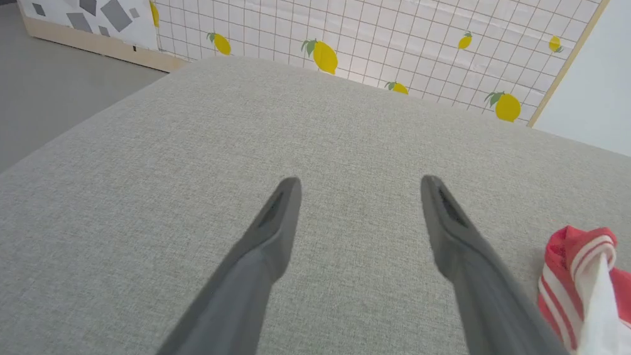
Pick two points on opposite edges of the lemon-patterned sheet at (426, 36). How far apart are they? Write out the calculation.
Physical size ≈ 124.7 cm
Edges: (158, 36), (581, 36)
Size in the image = 581 - 158 = 423 px
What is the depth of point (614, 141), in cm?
111.0
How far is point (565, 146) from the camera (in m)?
0.416
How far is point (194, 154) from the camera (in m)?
0.261
